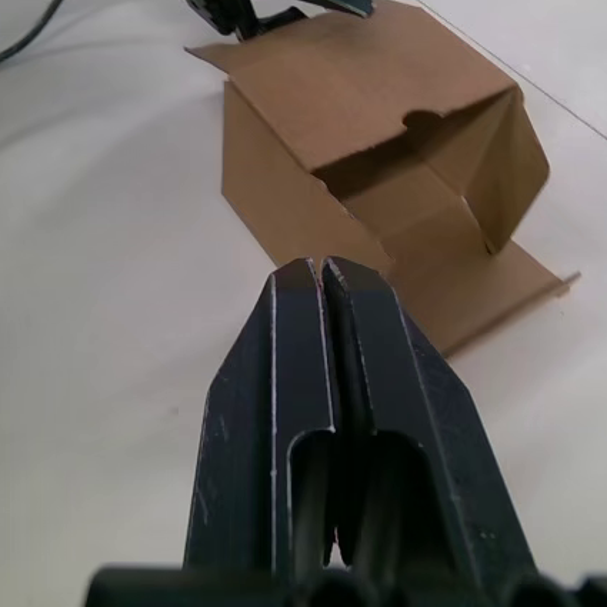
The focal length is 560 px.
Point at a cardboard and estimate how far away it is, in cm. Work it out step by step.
Pixel: (347, 93)
Opposite edges: (246, 222), (537, 141)
Apparent size = √((537 − 246)² + (222 − 141)²) = 302 px
Physical size ≈ 13.0 cm
Distance from the camera = focal length × physical size ÷ apparent size = 560 × 13.0 ÷ 302 = 24.1 cm
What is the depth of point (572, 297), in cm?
24.7
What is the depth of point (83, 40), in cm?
35.6
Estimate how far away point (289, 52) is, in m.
0.242
